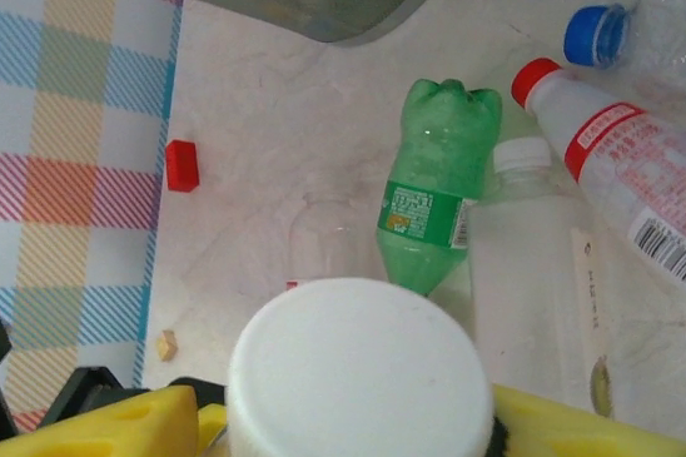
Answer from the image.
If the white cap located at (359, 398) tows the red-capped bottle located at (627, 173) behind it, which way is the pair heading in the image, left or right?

left

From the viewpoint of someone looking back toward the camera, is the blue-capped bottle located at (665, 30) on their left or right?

left

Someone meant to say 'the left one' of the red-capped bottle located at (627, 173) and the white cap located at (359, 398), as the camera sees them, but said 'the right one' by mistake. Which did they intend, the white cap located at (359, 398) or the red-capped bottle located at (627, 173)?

the white cap

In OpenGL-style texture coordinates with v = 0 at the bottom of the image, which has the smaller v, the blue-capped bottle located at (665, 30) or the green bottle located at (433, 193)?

the green bottle

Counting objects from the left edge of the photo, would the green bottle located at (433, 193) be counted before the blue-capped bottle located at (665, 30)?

yes

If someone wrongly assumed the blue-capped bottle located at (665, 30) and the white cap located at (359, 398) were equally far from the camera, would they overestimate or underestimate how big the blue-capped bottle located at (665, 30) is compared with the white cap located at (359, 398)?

underestimate

